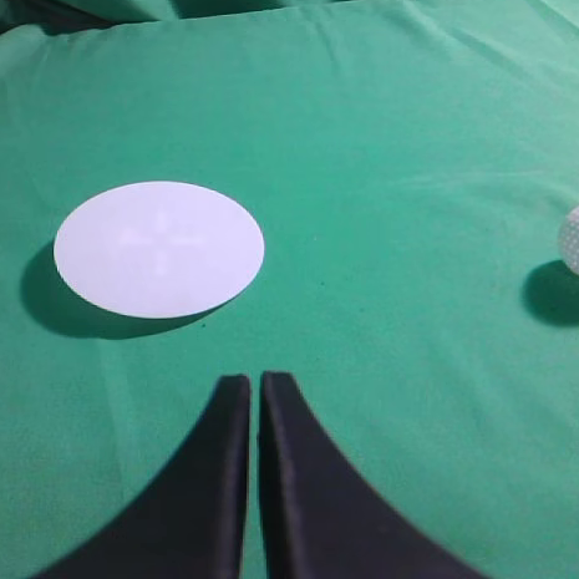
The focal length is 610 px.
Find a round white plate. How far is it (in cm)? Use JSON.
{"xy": [156, 249], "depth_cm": 35.0}
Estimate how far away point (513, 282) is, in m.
0.32
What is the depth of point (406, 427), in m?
0.26
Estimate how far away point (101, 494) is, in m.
0.24
